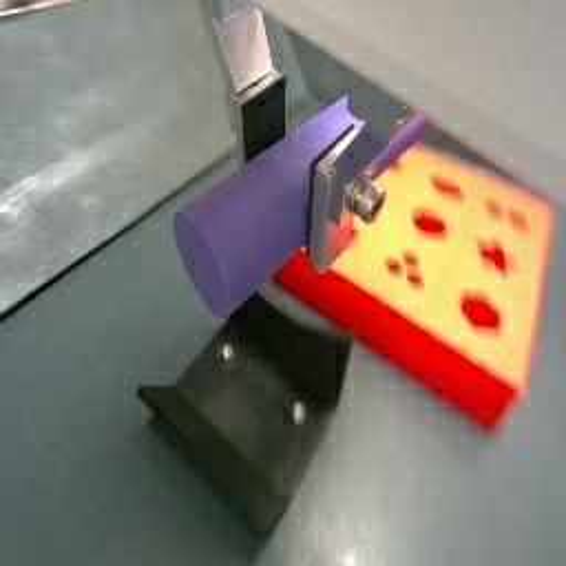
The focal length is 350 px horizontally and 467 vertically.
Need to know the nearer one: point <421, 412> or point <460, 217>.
point <421, 412>

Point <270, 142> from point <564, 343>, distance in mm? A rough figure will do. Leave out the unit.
362

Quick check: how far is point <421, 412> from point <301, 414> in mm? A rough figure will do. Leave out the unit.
106

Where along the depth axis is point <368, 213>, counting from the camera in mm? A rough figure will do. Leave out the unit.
121

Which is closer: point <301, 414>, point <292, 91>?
point <301, 414>

